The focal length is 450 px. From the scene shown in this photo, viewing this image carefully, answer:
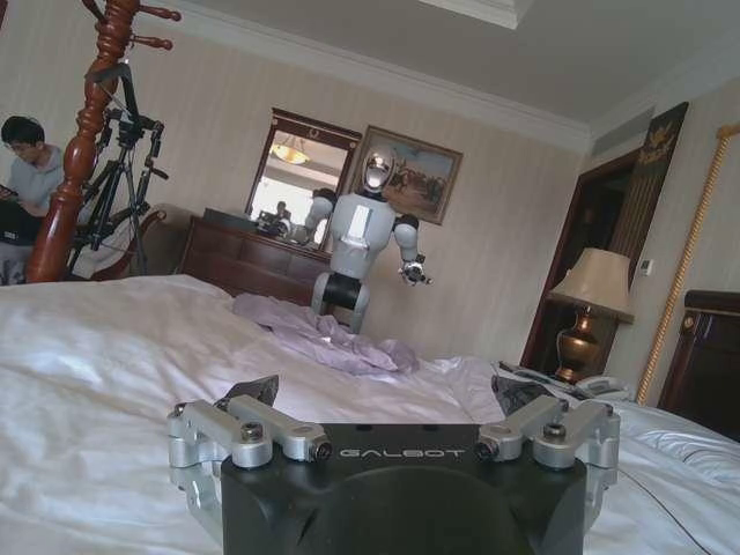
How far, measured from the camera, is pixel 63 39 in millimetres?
3679

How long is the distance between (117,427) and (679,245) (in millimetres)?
2498

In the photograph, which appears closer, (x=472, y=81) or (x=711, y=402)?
(x=711, y=402)

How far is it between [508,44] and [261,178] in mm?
2024

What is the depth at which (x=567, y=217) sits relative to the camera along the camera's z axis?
142.94 inches

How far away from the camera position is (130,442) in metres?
0.490

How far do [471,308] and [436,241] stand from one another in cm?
61.6

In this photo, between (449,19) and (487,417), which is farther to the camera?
(449,19)

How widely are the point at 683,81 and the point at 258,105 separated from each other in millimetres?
2920

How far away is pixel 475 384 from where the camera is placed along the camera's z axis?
1276 millimetres

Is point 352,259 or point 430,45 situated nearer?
point 352,259

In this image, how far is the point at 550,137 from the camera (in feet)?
11.992

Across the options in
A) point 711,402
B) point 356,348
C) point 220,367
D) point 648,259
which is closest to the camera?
point 220,367

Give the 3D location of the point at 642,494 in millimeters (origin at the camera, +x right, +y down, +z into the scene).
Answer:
(391, 302, 633)

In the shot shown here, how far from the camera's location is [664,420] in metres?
1.500

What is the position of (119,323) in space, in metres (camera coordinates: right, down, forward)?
(-0.486, 0.085, 0.891)

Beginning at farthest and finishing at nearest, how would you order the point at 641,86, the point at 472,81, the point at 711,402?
the point at 472,81 → the point at 641,86 → the point at 711,402

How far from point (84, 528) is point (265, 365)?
0.559 m

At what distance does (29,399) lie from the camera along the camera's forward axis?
1.691ft

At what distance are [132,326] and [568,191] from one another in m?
3.570

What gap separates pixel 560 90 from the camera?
3.237 metres

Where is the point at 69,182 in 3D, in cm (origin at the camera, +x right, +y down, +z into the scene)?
(-88.1, -29.4, 134.0)

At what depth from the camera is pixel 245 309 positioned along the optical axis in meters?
1.400
